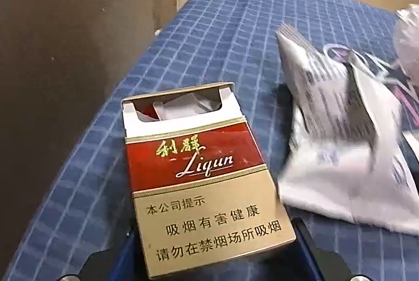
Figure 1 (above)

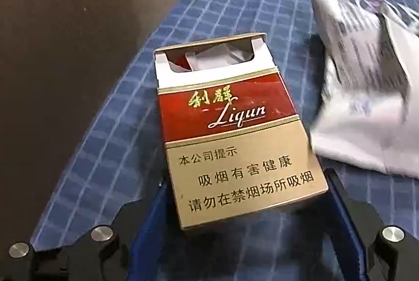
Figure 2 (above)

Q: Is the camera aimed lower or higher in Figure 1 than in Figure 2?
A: higher
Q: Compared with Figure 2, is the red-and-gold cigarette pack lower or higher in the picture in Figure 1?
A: lower
